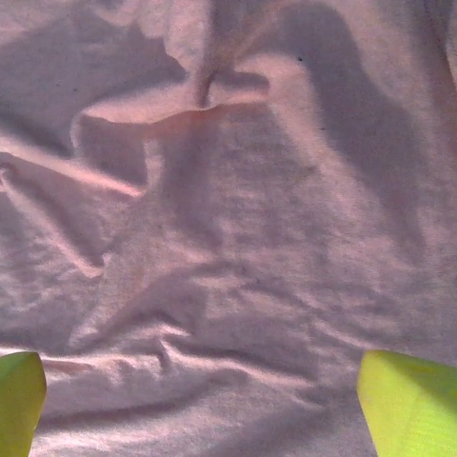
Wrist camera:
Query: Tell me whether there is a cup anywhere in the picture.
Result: No, there isn't.
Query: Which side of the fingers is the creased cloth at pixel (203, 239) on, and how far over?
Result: 0.3 cm right
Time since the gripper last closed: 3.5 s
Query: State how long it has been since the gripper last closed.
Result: 3.5 seconds
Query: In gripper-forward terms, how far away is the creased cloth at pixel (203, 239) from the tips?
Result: 13.2 cm
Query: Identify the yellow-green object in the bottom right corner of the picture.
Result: It is one of the gripper's fingers.
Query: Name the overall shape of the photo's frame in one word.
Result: Square
